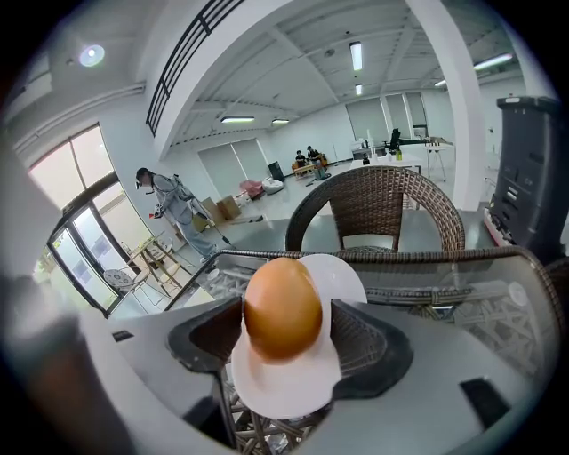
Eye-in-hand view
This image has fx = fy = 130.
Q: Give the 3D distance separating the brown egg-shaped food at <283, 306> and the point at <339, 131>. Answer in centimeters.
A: 649.7 cm
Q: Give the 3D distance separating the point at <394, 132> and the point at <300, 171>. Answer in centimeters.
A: 379.8 cm
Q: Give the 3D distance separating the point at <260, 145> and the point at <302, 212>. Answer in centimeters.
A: 599.2 cm
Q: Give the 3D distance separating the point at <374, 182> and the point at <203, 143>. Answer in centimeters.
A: 477.3 cm
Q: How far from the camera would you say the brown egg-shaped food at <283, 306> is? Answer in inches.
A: 2.7 in
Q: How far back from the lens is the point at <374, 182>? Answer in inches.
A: 15.7 in
